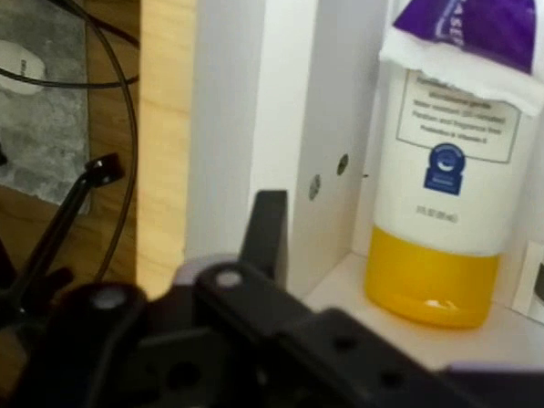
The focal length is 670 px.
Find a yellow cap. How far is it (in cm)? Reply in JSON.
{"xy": [430, 285], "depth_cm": 22.1}
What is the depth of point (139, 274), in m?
0.197
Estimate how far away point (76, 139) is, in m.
1.350
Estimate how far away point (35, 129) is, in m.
1.390
